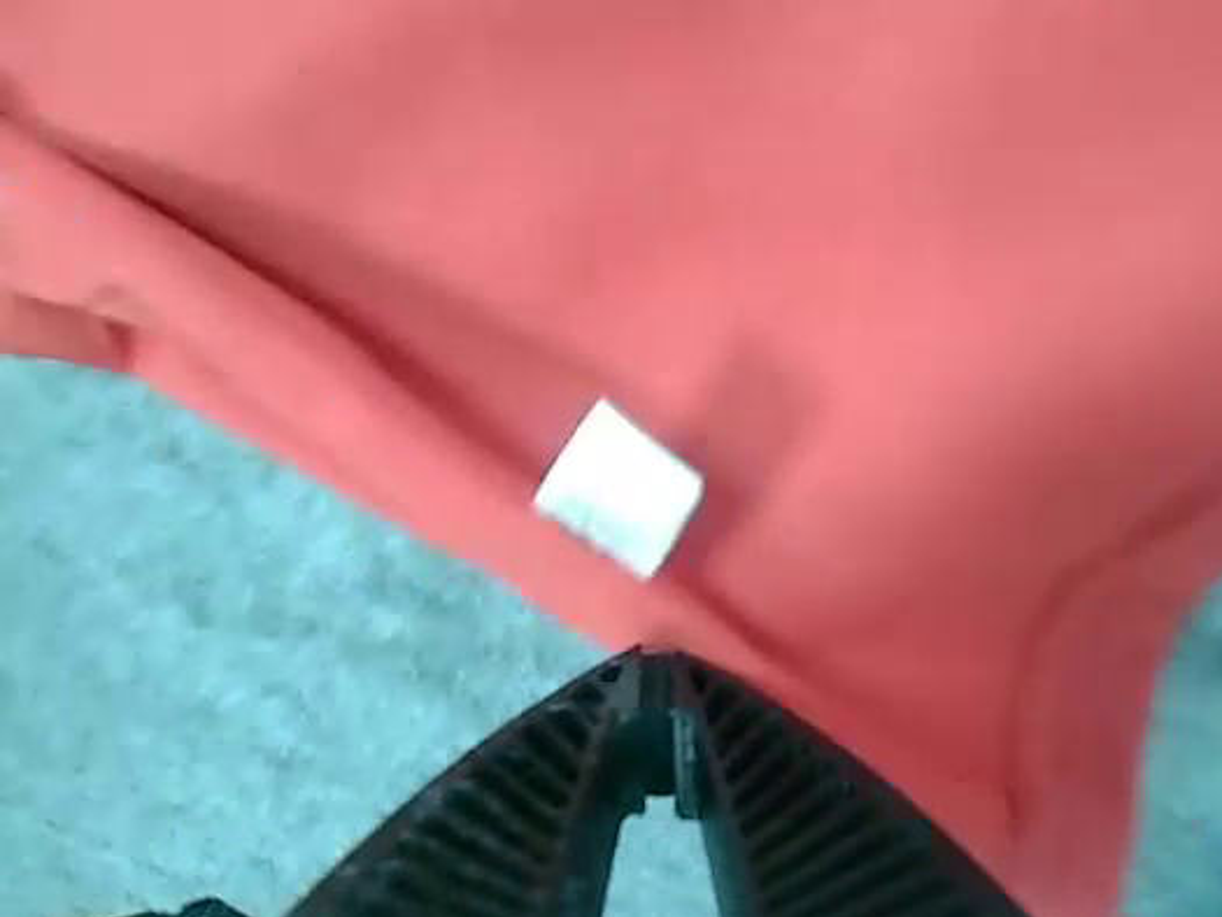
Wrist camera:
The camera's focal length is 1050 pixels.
To reach the red shirt @ column 932, row 301, which way would the small white label need to slide across the image, right or left?
right
Is the width of the small white label small enough for fingers that open to 0.8 cm?
No.
To head to the red shirt @ column 932, row 301, should the small white label move down or up in the image?
up
